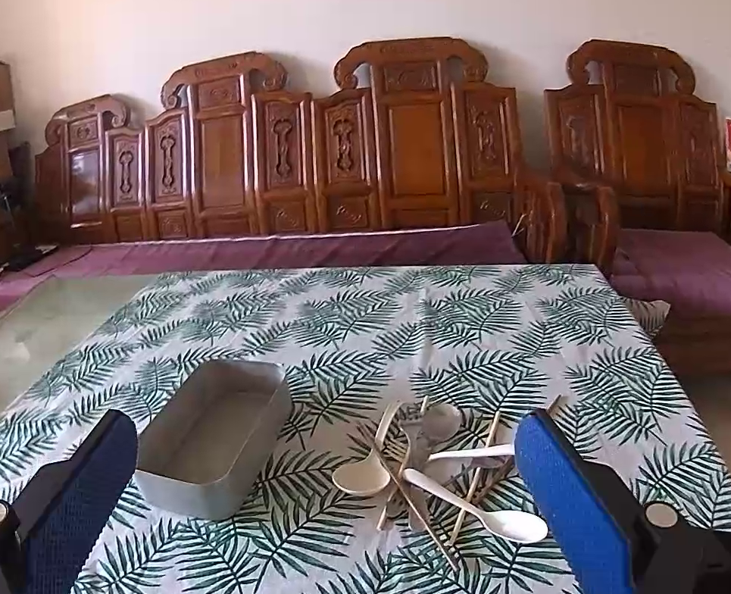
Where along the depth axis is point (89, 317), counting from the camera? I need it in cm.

Roughly 84.5 centimetres

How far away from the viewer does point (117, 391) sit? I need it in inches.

Roughly 23.8 inches

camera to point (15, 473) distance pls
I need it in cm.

Roughly 43.0 centimetres

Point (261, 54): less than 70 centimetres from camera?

No

